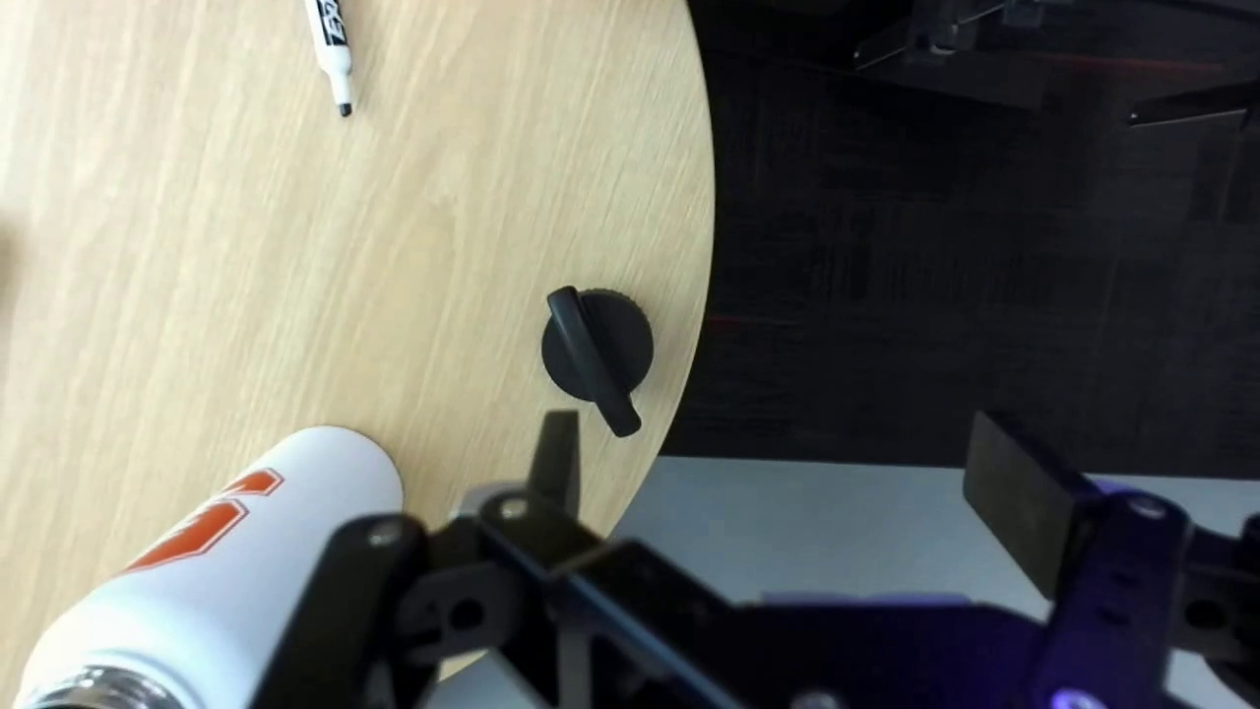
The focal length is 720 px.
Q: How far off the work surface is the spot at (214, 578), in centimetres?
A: 17.0
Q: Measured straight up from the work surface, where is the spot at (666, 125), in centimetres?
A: 0.0
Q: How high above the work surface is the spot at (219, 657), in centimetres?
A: 19.7
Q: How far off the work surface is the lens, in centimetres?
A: 44.4
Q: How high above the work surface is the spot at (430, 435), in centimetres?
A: 0.0
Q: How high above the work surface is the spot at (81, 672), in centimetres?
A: 21.5
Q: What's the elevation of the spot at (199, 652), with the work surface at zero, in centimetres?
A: 20.0
